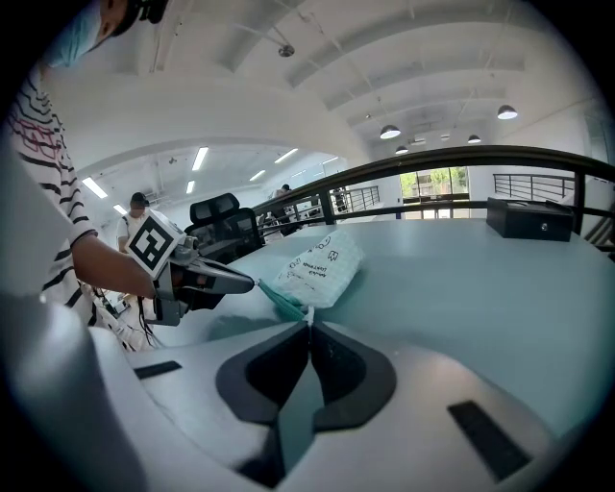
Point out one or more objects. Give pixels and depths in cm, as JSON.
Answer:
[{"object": "pouch", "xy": [322, 265], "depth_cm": 22.2}]

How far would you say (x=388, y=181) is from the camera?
5603 millimetres

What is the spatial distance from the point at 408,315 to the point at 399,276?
0.09 m

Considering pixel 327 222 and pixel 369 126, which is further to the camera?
pixel 369 126

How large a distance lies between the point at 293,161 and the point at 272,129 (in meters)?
2.90

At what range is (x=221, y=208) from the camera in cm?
95.4

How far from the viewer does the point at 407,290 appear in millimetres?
191

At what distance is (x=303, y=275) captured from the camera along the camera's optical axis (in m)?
0.22

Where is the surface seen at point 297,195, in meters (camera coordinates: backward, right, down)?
(-0.932, -0.082, -0.362)

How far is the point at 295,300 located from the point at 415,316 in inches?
6.22

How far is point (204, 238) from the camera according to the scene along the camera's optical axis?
87.6cm

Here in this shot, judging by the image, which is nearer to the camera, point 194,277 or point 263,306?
point 194,277

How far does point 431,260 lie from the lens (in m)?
0.24

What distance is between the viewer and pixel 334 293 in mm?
196

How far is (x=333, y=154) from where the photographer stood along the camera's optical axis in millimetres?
3751

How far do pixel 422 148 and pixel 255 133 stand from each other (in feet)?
19.60

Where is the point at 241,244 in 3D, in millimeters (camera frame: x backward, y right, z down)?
(-1023, -505, -40)

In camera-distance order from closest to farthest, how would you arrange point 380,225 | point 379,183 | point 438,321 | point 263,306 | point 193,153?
point 438,321 → point 263,306 → point 380,225 → point 193,153 → point 379,183
